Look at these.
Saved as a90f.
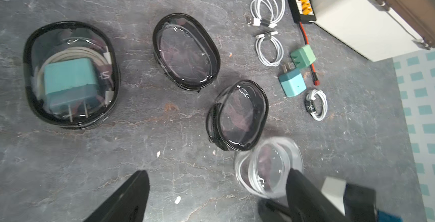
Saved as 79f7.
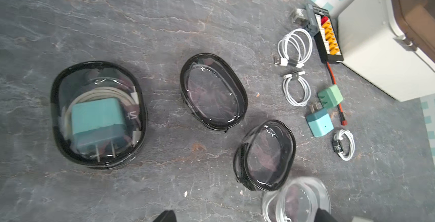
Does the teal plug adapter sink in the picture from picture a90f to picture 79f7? yes
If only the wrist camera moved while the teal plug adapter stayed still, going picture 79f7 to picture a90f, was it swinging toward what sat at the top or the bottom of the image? the bottom
